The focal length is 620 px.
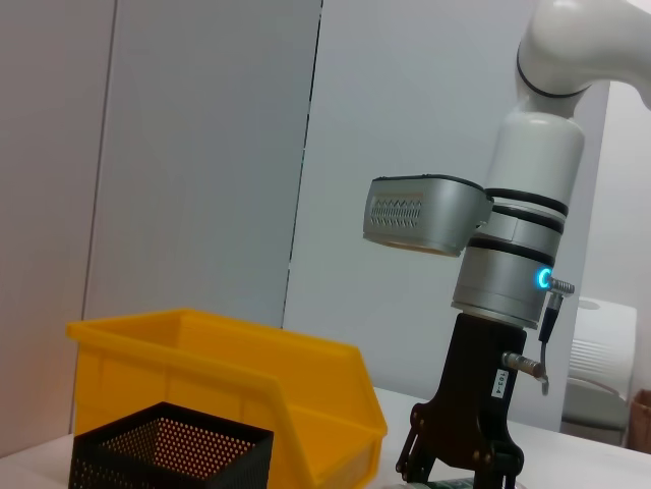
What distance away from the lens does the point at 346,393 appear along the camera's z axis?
50.9 centimetres

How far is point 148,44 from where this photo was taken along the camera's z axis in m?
0.587

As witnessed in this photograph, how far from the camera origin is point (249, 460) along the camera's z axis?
11.74 inches

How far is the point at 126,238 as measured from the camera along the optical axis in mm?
592

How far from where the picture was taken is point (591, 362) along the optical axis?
8.038ft

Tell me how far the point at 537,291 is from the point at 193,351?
0.313 m

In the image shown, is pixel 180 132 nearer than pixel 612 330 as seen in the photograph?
Yes

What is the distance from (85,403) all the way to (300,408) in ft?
0.555

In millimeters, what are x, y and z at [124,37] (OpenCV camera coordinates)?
(-174, -188, 559)

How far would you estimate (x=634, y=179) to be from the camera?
2404 mm

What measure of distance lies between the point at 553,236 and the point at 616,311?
7.431 feet

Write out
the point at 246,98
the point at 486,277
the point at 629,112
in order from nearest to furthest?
the point at 486,277 → the point at 246,98 → the point at 629,112

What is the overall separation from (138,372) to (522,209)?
0.284 meters

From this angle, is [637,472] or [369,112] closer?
[637,472]

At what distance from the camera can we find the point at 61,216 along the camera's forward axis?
0.517 m

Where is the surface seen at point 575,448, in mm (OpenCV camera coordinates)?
(283, 223, 692)

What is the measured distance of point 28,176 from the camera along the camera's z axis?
0.484 meters

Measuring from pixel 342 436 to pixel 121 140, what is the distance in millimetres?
327

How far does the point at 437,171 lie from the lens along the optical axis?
857 mm

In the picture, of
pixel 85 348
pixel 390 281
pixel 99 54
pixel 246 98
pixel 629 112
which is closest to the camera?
pixel 85 348

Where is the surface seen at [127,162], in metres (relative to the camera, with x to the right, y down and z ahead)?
(-0.178, -0.079, 0.580)

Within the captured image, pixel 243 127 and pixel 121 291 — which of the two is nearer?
pixel 121 291

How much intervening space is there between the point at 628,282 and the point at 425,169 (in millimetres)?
1901
